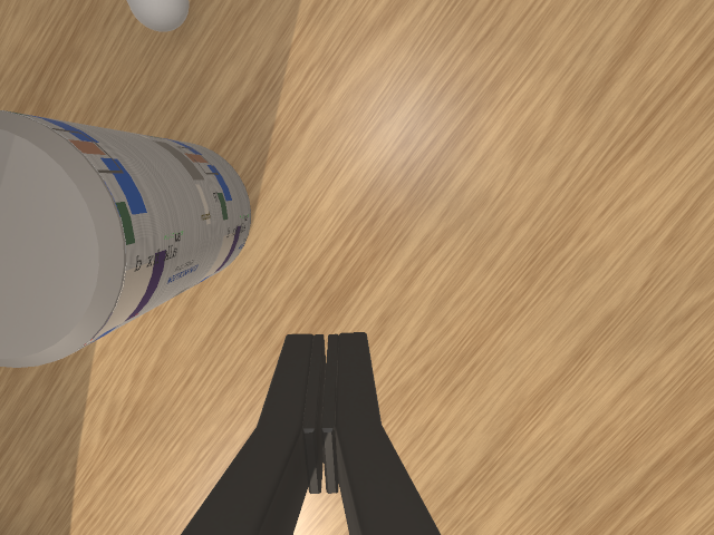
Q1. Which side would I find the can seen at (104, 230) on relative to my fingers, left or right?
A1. left

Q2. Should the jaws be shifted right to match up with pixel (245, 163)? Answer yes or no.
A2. no

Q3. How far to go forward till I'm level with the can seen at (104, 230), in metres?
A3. about 0.018 metres

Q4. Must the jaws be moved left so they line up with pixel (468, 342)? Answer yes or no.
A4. no

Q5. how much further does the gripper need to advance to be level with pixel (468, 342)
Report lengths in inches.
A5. about 4.1 inches

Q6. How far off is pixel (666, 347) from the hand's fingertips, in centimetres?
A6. about 19.8 centimetres

